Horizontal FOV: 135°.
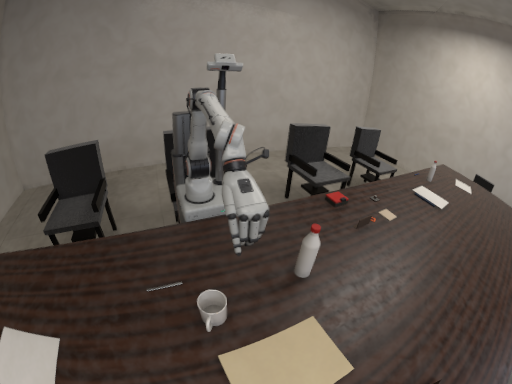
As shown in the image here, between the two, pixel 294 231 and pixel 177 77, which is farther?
pixel 177 77

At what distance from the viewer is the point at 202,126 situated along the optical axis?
3.019 ft

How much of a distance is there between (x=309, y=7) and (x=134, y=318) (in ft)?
16.410

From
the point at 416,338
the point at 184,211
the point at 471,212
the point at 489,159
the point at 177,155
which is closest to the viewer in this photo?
the point at 416,338

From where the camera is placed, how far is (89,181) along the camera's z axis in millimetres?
1605

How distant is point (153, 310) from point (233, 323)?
0.278m

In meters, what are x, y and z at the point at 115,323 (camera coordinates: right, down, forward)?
(-0.471, 0.441, 0.525)

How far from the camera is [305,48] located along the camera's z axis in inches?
139.71

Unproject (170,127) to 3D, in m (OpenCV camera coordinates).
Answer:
(-1.413, -1.066, 3.286)

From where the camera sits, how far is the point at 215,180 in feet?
4.278

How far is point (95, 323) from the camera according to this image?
50.0 centimetres

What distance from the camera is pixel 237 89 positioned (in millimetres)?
3465

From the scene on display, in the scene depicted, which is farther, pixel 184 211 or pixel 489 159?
pixel 489 159

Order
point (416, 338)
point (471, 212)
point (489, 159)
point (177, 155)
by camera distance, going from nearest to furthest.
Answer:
1. point (416, 338)
2. point (177, 155)
3. point (471, 212)
4. point (489, 159)

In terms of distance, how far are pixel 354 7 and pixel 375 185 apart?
479.0 cm

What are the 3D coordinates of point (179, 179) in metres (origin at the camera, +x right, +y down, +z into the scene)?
(-0.462, -0.076, 1.253)

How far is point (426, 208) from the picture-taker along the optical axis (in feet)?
4.394

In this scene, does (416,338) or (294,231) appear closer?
(416,338)

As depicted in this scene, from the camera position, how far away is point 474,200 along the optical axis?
156.8 centimetres

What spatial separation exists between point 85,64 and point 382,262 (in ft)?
13.307

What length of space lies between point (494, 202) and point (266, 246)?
3159mm

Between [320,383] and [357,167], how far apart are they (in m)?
4.242

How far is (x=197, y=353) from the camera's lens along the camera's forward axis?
50.3cm
